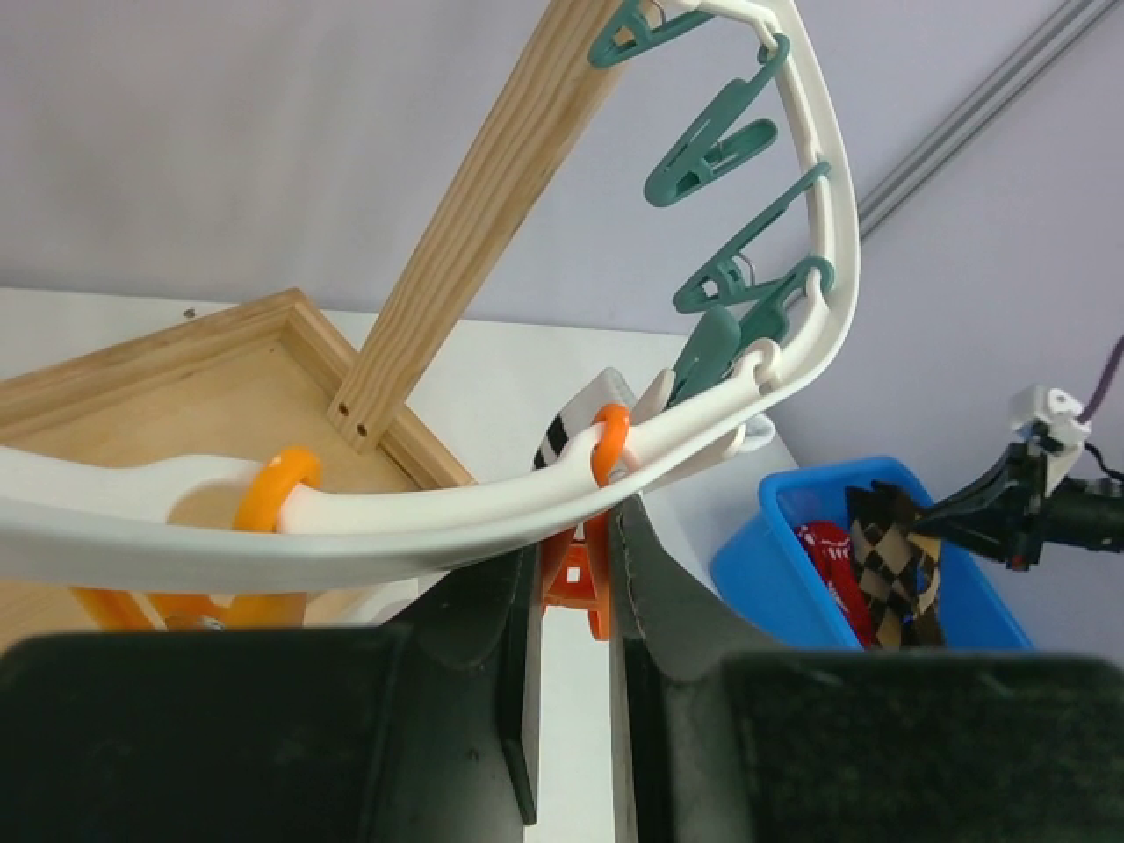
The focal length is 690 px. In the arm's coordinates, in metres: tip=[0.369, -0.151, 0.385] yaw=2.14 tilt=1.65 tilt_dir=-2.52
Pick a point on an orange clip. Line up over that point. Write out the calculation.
Orange clip: at (571, 580)
Where the gripper would land: (575, 511)
Gap right in the picture ~ -0.002 m
Gap up in the picture ~ -0.019 m
Picture right, in the arm's axes = (cos(yaw), sin(yaw)) = (cos(2.14), sin(2.14)) = (-0.539, 0.842)
Picture up, in the arm's axes = (-sin(yaw), cos(yaw)) = (-0.842, -0.539)
Move = gap right * picture right + gap up * picture up = -0.002 * (-0.539, 0.842) + (-0.019) * (-0.842, -0.539) = (0.017, 0.009) m
Target = tip + move = (0.369, -0.151) + (0.017, 0.009) = (0.386, -0.142) m
Length of the move = sqrt(0.017**2 + 0.009**2) = 0.019 m
Lined up before the move (within 0.02 m)? 0.019 < 0.02, so yes
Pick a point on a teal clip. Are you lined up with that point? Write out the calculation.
Teal clip: at (699, 157)
Where the gripper would land: (575, 511)
Gap right in the picture ~ 0.035 m
Gap up in the picture ~ 0.162 m
Picture right, in the arm's axes = (cos(yaw), sin(yaw)) = (cos(2.14), sin(2.14)) = (-0.539, 0.842)
Picture up, in the arm's axes = (-sin(yaw), cos(yaw)) = (-0.842, -0.539)
Move = gap right * picture right + gap up * picture up = 0.035 * (-0.539, 0.842) + 0.162 * (-0.842, -0.539) = (-0.155, -0.058) m
Target = tip + move = (0.369, -0.151) + (-0.155, -0.058) = (0.214, -0.209) m
Length of the move = sqrt((-0.155)**2 + (-0.058)**2) = 0.165 m
Lined up (within 0.02 m)? 0.165 >= 0.02, so no
